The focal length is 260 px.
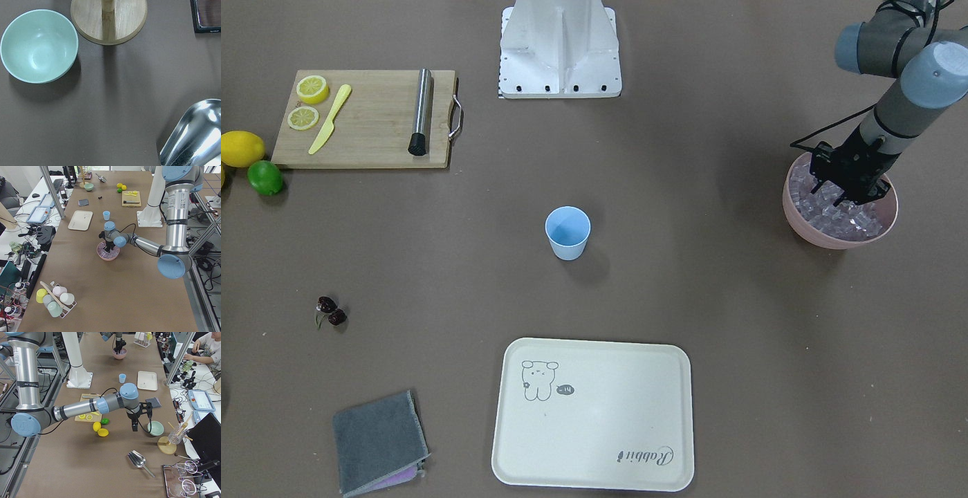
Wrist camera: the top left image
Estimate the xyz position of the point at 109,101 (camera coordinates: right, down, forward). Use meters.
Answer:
(-0.001, 0.034, 0.463)

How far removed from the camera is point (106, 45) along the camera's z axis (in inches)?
19.19

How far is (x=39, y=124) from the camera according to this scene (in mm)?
453

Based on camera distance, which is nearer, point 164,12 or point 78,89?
point 78,89

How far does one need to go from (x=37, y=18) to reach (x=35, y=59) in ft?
0.247

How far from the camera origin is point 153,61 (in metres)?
0.479

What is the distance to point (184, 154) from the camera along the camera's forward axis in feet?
1.390

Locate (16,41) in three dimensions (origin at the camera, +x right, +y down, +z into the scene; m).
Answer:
(-0.169, -0.075, 0.452)

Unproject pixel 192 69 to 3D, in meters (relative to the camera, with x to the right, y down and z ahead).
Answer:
(0.150, -0.025, 0.476)

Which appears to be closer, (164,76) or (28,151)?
(28,151)

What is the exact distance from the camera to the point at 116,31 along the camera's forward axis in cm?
48.2

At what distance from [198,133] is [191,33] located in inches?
7.39

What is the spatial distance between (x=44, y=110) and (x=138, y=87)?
17.4 centimetres

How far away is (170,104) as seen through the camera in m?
0.461

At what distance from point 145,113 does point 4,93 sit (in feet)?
0.851

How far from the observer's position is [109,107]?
1.510 feet

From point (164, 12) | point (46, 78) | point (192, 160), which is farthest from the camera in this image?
point (164, 12)

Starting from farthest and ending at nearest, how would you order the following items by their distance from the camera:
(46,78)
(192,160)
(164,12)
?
1. (164,12)
2. (46,78)
3. (192,160)

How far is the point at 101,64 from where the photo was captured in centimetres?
47.9

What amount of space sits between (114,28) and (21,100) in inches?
8.59

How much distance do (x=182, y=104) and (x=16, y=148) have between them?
303mm

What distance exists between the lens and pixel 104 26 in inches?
19.10
